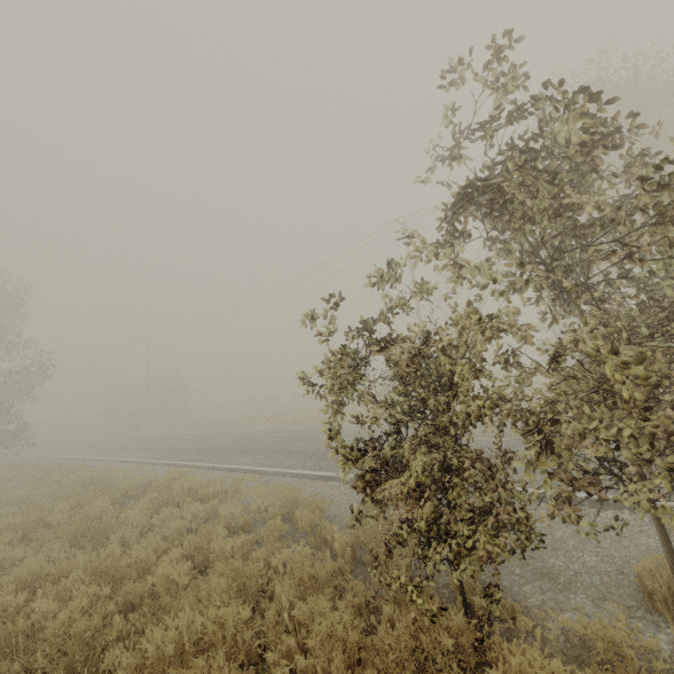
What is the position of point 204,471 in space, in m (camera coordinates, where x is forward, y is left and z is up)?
(14.26, 5.13, -5.20)

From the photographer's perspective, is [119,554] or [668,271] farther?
[119,554]

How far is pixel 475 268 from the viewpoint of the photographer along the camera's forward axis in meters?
4.04

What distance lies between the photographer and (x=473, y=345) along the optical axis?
11.6 feet

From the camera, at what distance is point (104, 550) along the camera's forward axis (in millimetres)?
7627

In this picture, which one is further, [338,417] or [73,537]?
[338,417]

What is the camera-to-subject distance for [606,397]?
3.79 metres

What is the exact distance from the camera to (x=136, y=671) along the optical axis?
417 centimetres

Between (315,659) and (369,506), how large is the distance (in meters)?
3.48

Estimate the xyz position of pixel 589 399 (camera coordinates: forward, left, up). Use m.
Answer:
(3.66, -2.48, -0.61)

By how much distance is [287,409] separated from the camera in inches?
1358

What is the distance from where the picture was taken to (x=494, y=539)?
141 inches

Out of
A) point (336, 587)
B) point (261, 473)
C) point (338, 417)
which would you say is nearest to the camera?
point (336, 587)

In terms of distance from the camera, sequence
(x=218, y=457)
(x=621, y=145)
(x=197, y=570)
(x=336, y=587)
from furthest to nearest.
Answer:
1. (x=218, y=457)
2. (x=197, y=570)
3. (x=336, y=587)
4. (x=621, y=145)

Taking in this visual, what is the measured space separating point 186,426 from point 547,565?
34508 millimetres

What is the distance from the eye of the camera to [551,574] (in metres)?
4.78

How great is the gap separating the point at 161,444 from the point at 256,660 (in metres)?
22.2

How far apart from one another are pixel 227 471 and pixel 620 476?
12.4m

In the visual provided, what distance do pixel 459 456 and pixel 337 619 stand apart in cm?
214

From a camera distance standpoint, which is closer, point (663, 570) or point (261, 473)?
point (663, 570)

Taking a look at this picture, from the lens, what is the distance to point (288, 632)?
4.74 m

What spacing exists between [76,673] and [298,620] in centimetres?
260
